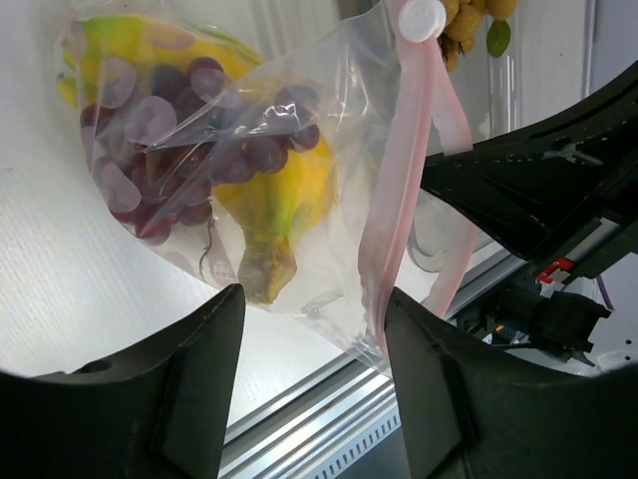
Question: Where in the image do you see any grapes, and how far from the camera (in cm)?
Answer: (170, 161), 21.3 cm

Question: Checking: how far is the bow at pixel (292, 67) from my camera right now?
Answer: I'd need a view that shows the bow, and this one doesn't.

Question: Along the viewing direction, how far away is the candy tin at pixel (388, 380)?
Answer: I don't see a candy tin.

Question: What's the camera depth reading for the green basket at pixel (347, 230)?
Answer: This photo doesn't show any green basket.

